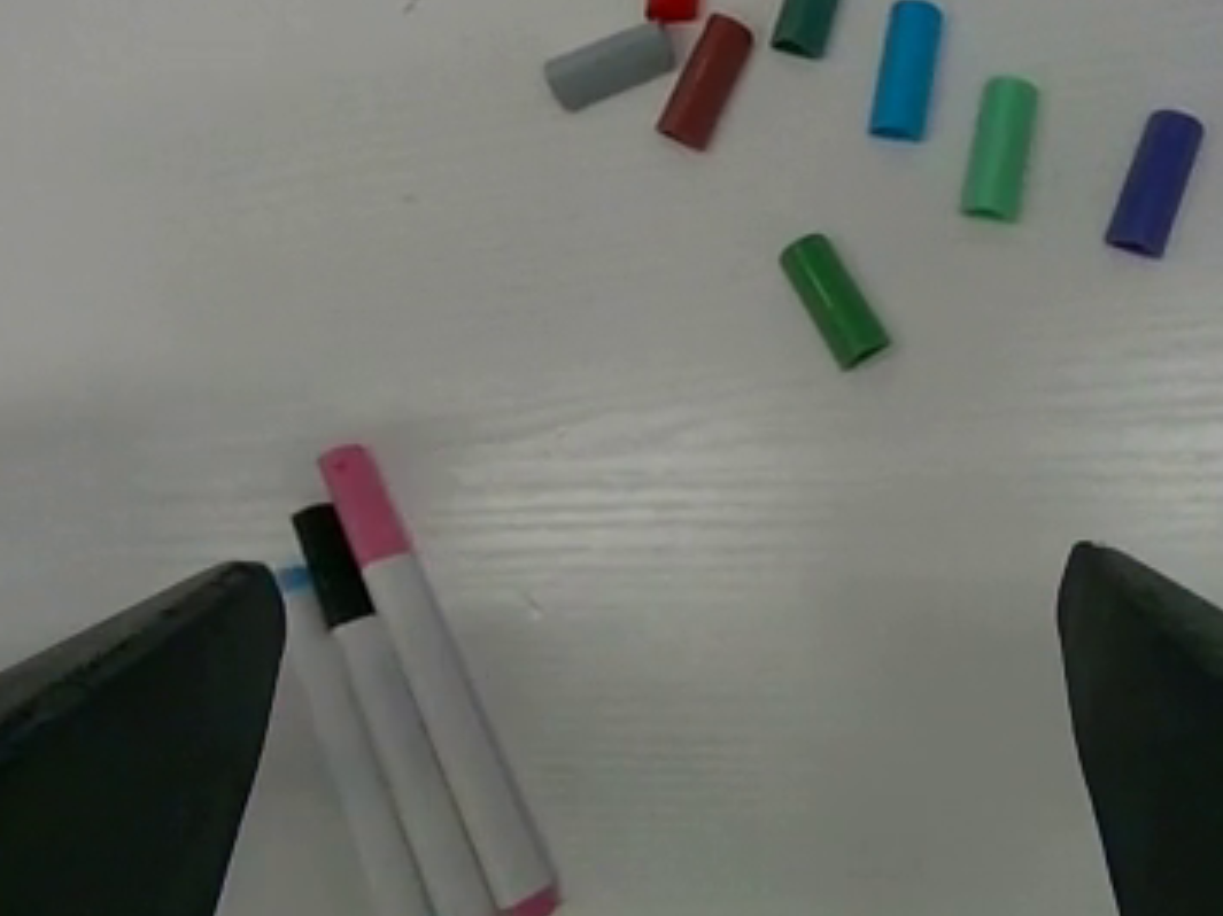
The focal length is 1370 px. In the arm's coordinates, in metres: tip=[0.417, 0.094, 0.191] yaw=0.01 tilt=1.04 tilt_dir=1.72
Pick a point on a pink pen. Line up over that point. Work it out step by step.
Pink pen: pixel (518, 869)
Spot straight below the gripper: (864, 603)
Gap right in the image ≈ -0.082 m
Gap up in the image ≈ -0.059 m
Image right, in the arm's axes = (cos(yaw), sin(yaw)) = (cos(0.01), sin(0.01)) = (1.000, 0.010)
Image up, in the arm's axes = (-sin(yaw), cos(yaw)) = (-0.010, 1.000)
Move = gap right * image right + gap up * image up = -0.082 * (1.000, 0.010) + (-0.059) * (-0.010, 1.000) = (-0.081, -0.060) m
Goal = tip + move = (0.417, 0.094) + (-0.081, -0.060) = (0.336, 0.034) m
Distance to move = sqrt((-0.081)^2 + (-0.060)^2) = 0.101 m
Lined up before the move (within 0.02 m)? 0.101 >= 0.02, so no
